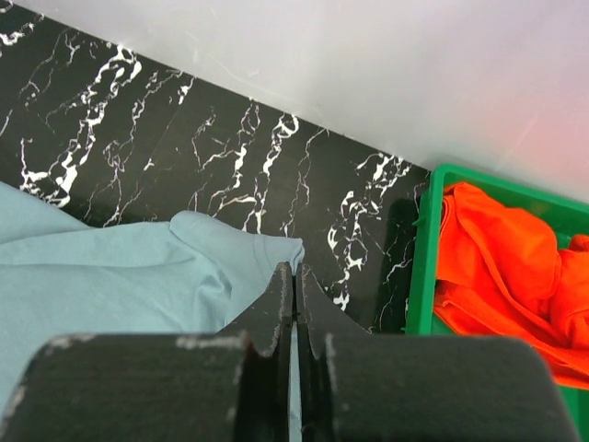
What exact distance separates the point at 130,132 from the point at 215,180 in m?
0.114

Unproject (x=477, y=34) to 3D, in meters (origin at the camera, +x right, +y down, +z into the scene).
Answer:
(0.142, -0.151, 0.283)

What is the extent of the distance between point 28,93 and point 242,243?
303mm

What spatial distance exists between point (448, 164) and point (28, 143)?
1.526 ft

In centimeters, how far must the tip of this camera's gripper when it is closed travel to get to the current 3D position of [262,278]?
22.2

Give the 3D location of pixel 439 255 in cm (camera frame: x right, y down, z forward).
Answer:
(15.5, 3.3, 39.3)

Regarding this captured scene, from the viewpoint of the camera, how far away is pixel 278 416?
63 mm

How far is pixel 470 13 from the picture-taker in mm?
269

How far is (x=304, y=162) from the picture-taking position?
0.441m

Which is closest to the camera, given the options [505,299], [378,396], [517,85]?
[378,396]

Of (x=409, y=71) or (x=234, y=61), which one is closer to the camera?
(x=409, y=71)

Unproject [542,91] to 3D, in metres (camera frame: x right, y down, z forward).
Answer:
(0.213, -0.116, 0.310)

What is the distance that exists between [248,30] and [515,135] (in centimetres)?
29.2

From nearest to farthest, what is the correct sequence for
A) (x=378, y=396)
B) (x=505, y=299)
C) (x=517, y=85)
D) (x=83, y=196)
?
(x=378, y=396) → (x=517, y=85) → (x=83, y=196) → (x=505, y=299)

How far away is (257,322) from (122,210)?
0.351m

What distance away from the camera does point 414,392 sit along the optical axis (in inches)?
1.21

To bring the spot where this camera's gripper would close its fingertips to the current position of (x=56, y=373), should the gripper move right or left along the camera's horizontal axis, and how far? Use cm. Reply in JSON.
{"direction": "left", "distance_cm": 2.0}

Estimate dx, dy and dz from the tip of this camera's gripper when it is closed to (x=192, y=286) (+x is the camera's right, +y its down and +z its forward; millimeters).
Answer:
(-106, 44, 221)

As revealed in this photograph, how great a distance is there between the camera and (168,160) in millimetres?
411

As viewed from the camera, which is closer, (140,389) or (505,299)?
(140,389)

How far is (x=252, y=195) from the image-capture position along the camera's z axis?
1.370 ft

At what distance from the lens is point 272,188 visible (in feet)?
1.392

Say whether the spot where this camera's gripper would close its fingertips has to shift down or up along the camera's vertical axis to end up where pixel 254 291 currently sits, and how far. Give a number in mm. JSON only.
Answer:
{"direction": "down", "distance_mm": 48}

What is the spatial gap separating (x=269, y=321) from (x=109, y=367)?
5.7cm

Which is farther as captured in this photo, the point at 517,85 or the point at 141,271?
the point at 141,271

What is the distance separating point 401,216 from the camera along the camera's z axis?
44.4cm

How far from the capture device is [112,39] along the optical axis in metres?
0.435
